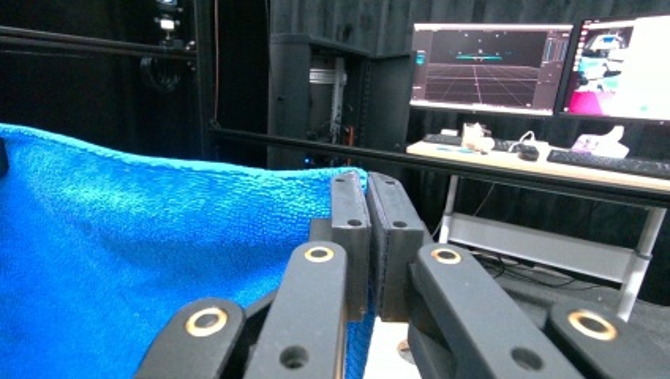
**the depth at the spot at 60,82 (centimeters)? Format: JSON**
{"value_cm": 107.1}

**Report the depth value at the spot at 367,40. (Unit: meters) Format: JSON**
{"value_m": 2.090}

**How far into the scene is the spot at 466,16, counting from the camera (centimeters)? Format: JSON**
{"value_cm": 183.5}

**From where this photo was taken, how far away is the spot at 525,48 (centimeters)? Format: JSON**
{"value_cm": 137.6}

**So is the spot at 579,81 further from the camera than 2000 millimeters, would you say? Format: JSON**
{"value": false}

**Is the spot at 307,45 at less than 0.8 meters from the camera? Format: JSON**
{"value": false}

